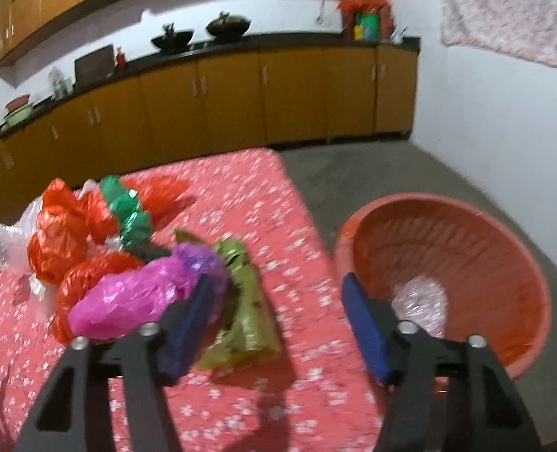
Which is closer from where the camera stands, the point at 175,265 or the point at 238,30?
the point at 175,265

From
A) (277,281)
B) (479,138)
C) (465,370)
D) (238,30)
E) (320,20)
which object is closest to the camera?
(465,370)

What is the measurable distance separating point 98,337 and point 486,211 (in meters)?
1.536

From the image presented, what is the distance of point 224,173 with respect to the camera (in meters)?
0.412

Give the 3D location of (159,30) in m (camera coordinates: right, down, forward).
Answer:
(-0.937, -1.524, 1.384)

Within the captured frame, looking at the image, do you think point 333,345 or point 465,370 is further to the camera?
point 333,345

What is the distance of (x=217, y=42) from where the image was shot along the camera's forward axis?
1.367 meters

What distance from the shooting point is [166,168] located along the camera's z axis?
0.459m

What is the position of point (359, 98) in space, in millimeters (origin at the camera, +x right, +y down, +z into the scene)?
(551, -863, 1518)

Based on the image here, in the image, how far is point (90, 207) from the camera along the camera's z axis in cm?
23.2

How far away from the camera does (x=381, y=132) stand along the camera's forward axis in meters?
1.703

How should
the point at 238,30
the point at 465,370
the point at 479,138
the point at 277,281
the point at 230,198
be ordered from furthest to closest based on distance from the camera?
the point at 238,30, the point at 479,138, the point at 230,198, the point at 277,281, the point at 465,370

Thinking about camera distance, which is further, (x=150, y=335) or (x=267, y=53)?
(x=267, y=53)

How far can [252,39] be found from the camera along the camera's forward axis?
1.572m

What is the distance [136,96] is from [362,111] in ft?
4.949

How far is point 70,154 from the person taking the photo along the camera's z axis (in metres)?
1.330

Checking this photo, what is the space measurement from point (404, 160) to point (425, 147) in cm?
32.6

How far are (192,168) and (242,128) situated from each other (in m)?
1.217

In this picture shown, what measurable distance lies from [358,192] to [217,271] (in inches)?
46.64

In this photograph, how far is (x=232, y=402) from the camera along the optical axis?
0.143 meters

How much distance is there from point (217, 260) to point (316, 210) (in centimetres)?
101.2

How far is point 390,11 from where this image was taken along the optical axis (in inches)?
53.36

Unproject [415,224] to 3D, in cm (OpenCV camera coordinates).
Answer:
(19.9, -0.1, 33.4)
